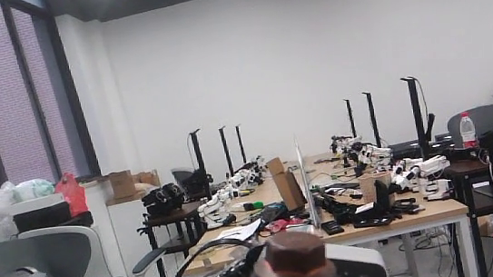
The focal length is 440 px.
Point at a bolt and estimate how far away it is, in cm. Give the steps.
Position in the image: (293, 252)
Opposite edges: (266, 252), (324, 252)
Apparent size = 324 - 266 = 58 px
Real size ≈ 1.4 cm
Depth = focal length · real size / apparent size = 440 · 1.4 / 58 = 10.6 cm
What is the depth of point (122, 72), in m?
4.622
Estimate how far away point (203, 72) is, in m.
4.557
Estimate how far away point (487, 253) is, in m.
2.370
